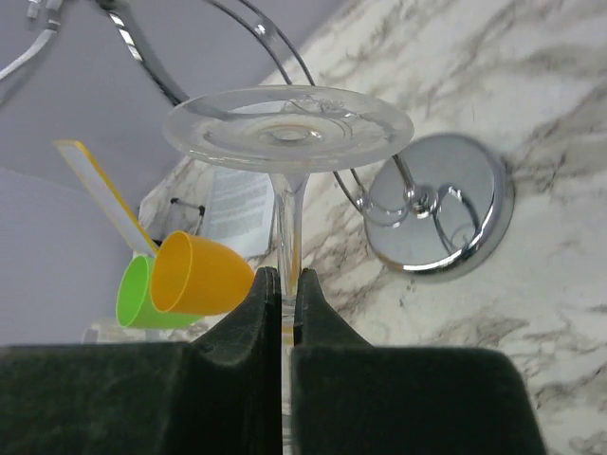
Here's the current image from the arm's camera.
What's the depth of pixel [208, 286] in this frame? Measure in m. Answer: About 0.352 metres
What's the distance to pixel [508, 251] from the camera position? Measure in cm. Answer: About 30.5 centimetres
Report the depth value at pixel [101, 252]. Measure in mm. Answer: About 925 millimetres
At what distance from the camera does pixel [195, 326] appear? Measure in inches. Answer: About 24.4 inches
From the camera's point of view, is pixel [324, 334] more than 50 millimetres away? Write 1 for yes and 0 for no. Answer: 1
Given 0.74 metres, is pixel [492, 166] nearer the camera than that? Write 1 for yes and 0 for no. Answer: 1
